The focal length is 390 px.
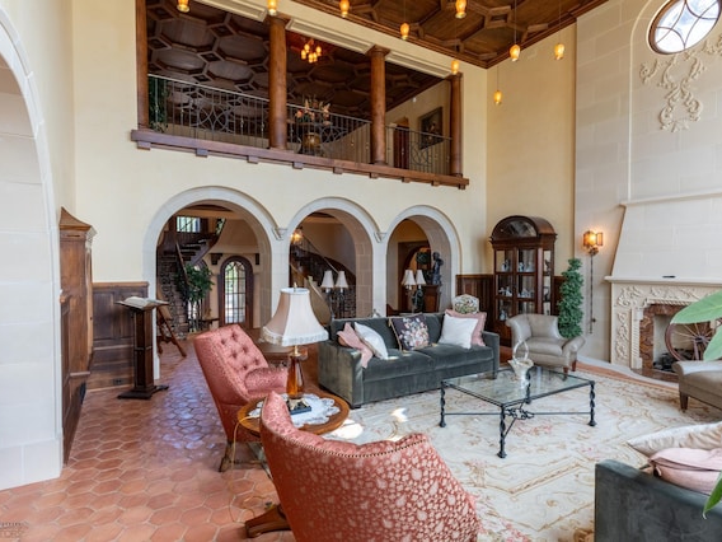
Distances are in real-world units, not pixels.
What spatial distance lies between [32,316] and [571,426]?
15.4 ft

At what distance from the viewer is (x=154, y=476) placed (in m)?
2.94

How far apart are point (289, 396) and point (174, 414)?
2.21 metres

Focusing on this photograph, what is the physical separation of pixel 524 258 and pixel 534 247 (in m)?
0.38

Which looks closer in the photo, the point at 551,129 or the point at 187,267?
the point at 551,129

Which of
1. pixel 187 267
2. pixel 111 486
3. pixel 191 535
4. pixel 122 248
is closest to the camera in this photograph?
pixel 191 535

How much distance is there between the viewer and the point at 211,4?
5.78m

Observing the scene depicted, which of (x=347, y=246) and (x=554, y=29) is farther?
(x=347, y=246)

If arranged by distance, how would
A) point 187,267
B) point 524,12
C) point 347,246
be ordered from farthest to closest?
point 347,246, point 187,267, point 524,12

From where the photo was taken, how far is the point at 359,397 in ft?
14.2

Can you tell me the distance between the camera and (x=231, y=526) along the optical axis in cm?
241

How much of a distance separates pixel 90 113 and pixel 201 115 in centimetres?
527

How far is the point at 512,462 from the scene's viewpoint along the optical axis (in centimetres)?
320

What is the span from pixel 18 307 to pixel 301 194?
4194 mm

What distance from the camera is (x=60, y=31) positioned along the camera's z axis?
397cm

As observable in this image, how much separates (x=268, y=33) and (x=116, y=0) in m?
2.48

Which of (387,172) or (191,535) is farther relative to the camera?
(387,172)

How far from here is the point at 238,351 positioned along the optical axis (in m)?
3.68

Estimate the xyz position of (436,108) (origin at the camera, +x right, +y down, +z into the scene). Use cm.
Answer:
(171, -367, 895)

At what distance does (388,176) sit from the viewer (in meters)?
7.21

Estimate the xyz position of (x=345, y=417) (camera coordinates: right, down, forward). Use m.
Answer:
(-0.10, 0.94, 2.53)

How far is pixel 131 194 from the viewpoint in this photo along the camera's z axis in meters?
5.21

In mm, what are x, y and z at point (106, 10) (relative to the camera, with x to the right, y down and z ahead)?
(-3325, -3390, 5088)
